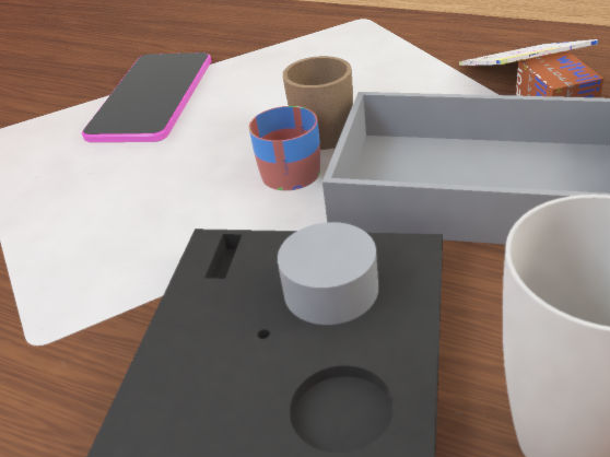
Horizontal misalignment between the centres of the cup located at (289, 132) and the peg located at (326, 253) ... 0.156 m
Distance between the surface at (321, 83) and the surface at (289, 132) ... 0.057 m
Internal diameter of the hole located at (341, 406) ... 0.049 m
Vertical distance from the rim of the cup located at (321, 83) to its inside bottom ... 0.052 m
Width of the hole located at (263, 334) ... 0.007 m
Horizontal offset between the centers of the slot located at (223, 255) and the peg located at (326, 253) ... 0.075 m
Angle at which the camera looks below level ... 38 deg
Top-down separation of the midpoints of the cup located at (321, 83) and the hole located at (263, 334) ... 0.234 m
